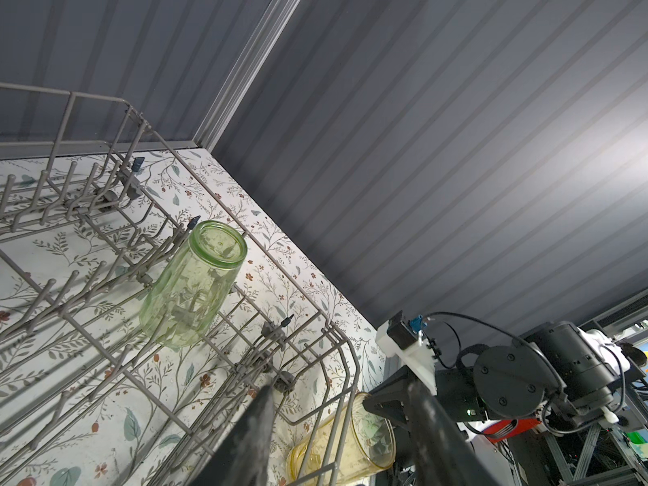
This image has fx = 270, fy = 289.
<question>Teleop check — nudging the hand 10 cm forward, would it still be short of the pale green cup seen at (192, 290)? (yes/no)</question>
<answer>Yes.</answer>
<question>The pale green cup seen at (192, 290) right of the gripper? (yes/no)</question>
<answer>No.</answer>
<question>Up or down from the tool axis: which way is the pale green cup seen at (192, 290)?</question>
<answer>Down.</answer>
